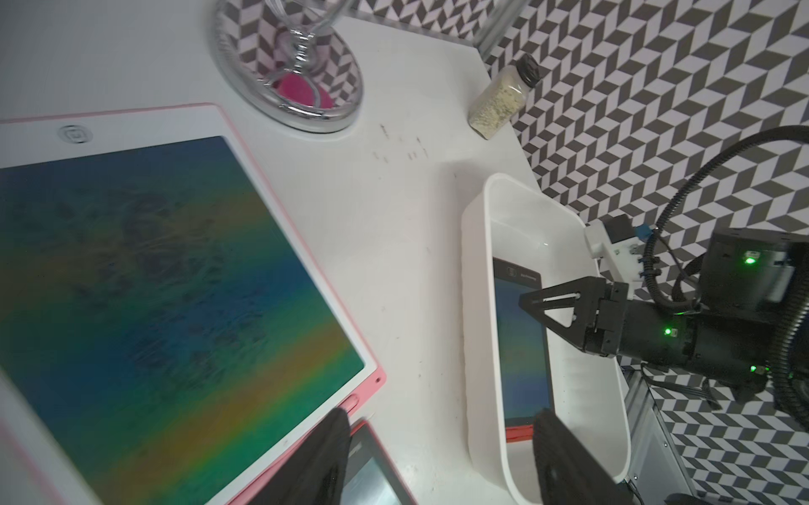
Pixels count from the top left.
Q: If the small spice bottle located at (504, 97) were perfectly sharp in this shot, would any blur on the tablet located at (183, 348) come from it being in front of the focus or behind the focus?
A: In front of the focus.
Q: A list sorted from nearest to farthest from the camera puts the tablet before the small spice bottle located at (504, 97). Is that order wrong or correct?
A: Correct.
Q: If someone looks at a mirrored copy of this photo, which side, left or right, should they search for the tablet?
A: Right.
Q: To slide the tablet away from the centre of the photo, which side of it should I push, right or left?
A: Right.
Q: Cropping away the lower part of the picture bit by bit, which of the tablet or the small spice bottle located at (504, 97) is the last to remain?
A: The small spice bottle.
